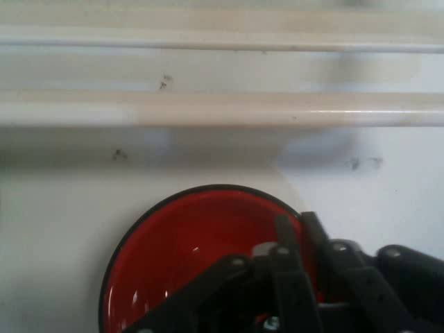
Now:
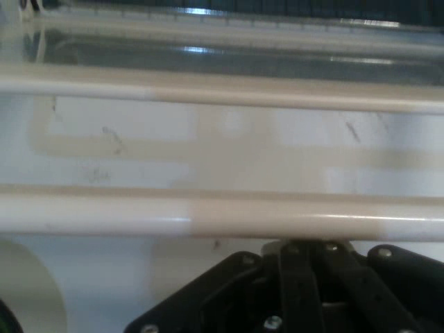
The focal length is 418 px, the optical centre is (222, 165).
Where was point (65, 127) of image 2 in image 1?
out of view
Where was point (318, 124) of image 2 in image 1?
out of view
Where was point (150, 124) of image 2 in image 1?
out of view
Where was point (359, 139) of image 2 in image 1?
out of view
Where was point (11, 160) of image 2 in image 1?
out of view
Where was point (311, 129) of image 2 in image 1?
out of view
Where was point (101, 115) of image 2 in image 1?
out of view
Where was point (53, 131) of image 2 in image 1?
out of view
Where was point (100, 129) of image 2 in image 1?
out of view
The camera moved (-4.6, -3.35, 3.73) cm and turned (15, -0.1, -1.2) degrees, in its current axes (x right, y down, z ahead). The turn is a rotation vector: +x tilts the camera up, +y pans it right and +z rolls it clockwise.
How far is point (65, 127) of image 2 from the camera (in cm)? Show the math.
In image 1: out of view, so can't triangulate
Depth ≈ 35.9 cm
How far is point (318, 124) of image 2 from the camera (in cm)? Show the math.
In image 1: out of view, so can't triangulate
Depth ≈ 38.6 cm
